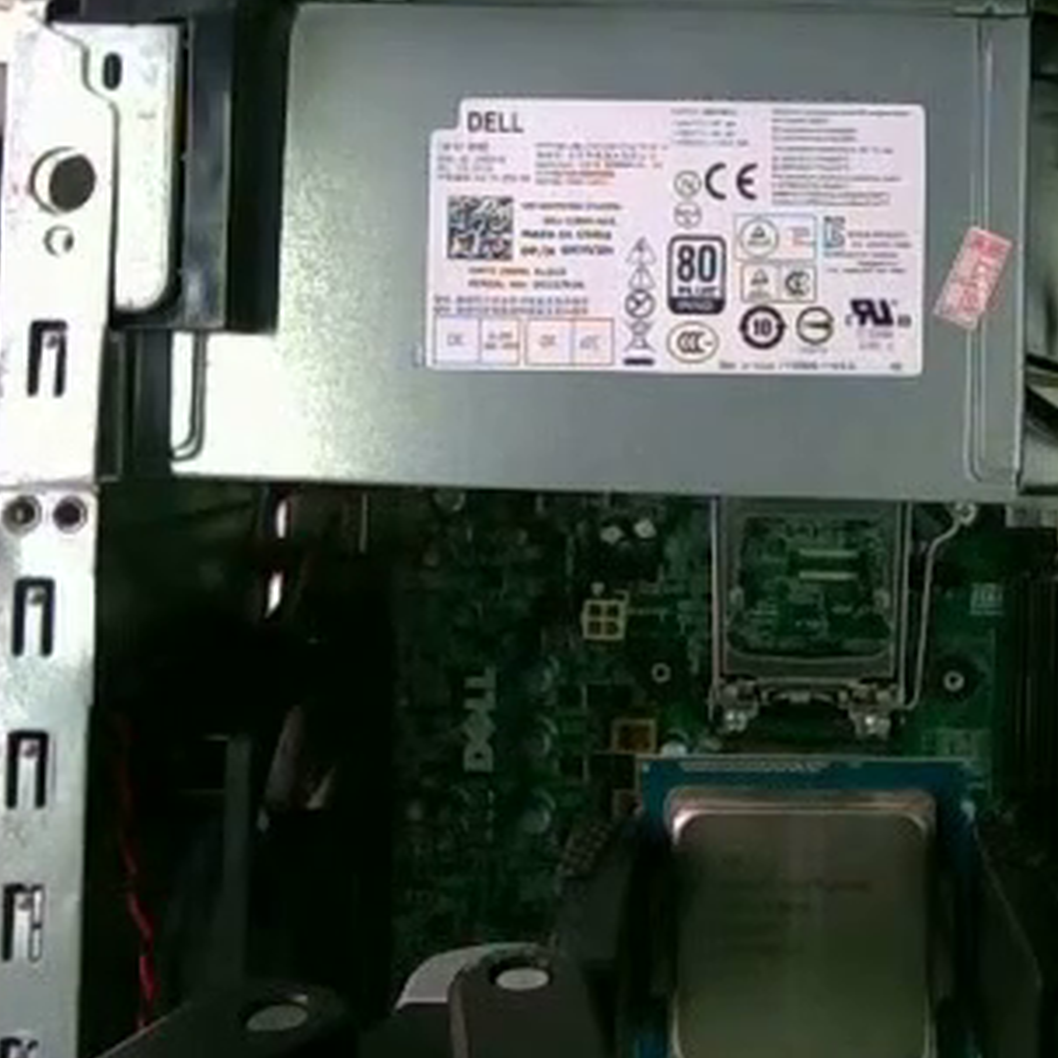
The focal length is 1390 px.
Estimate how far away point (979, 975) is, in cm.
14.1
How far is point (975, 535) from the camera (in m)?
0.357
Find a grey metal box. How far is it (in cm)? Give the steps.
Position in the image: (326, 399)
Opposite edges: (283, 226), (961, 247)
Size in pixels = √((961 - 283)² + (247 - 226)²) = 678 px
Physical size ≈ 10.6 cm
Depth = focal length × physical size / size in pixels = 1390 × 10.6 / 678 = 21.7 cm
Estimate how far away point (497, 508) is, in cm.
35.9
